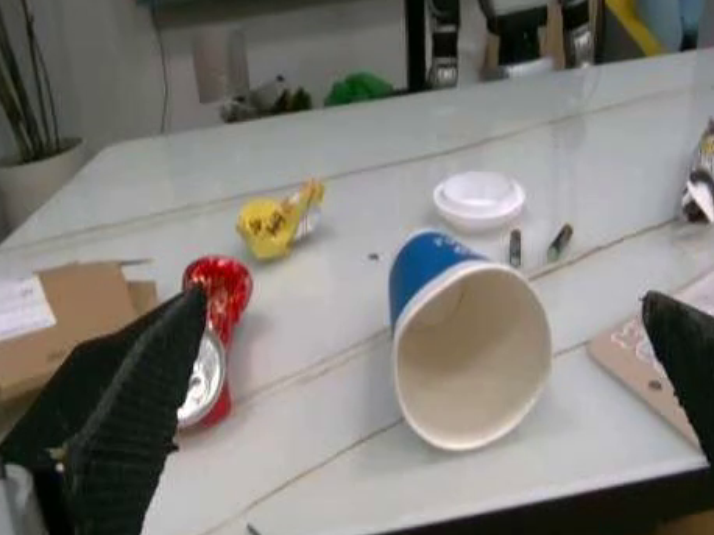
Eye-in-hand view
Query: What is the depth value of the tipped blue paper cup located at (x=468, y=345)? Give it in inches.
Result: I'd estimate 13.9 inches.
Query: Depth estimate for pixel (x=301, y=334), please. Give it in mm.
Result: Around 408 millimeters.
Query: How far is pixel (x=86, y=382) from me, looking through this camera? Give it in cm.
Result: The camera is 8.1 centimeters from pixel (x=86, y=382).
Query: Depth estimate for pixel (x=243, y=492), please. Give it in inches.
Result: 11.5 inches.
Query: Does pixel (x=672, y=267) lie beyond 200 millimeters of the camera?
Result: Yes.
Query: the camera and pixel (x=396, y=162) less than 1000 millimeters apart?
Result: Yes.
